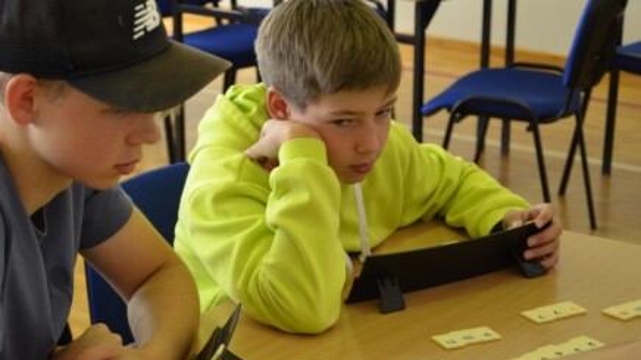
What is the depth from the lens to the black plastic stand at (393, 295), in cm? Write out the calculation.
Edges: (391, 276), (391, 313)
Real size across the line of sight ≈ 6.0 cm
Apparent size = 313 - 276 = 37 px
Focal length ≈ 1100 px
Distance = focal length * real size / apparent size = 1100 * 6.0 / 37 = 178.4 cm
